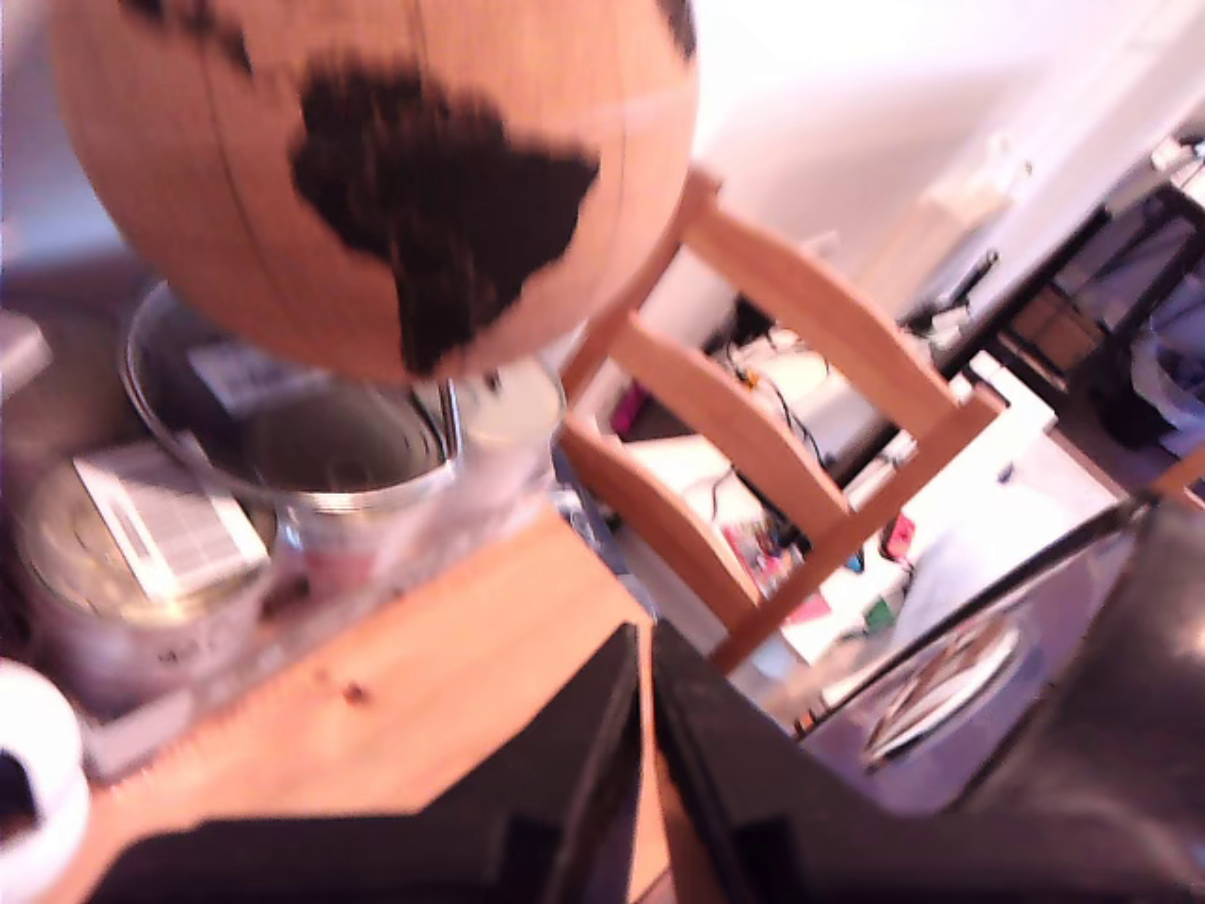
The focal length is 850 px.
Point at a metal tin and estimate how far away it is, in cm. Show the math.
Pixel: (123, 648)
Edges: (20, 556), (228, 662)
Size in pixels = sqrt((228 - 20)^2 + (662 - 556)^2) = 233 px
Real size ≈ 9.9 cm
Distance = focal length * real size / size in pixels = 850 * 9.9 / 233 = 36.1 cm
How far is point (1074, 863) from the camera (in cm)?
5.2
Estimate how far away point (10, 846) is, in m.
0.318
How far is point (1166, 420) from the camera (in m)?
2.740
